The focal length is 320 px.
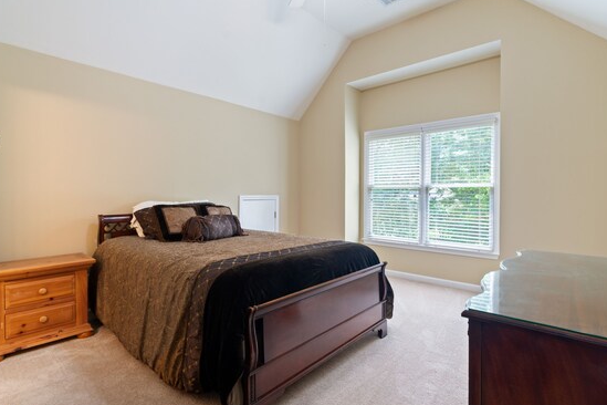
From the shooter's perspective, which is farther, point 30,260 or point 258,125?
point 258,125

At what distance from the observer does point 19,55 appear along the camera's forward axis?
9.01ft

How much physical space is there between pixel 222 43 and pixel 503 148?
11.1ft

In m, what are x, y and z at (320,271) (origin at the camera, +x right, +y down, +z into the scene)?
(0.11, 0.46, 2.12)

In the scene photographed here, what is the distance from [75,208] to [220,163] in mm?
1748

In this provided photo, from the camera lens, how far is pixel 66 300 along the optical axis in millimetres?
2613

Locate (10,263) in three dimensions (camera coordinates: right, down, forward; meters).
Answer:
(-2.36, 0.49, 2.56)

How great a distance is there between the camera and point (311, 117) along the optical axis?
5.25m

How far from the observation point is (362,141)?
5034 mm

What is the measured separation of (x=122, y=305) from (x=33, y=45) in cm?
242

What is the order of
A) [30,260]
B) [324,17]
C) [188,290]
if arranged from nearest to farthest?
1. [188,290]
2. [30,260]
3. [324,17]

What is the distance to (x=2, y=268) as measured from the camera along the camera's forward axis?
2392 mm

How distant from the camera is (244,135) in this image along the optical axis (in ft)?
15.2

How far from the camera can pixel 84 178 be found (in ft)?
10.3

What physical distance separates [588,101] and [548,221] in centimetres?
119

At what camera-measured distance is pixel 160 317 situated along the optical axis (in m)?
2.01

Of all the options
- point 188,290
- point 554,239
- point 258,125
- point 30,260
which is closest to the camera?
point 188,290

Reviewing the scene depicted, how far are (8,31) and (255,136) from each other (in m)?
2.80

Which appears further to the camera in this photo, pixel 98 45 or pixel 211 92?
pixel 211 92

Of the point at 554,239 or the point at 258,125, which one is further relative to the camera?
the point at 258,125

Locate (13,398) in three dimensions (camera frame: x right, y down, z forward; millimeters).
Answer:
(-1686, 1141, 1864)

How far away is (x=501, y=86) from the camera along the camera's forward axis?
3.45 meters

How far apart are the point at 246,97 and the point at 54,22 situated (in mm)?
2208
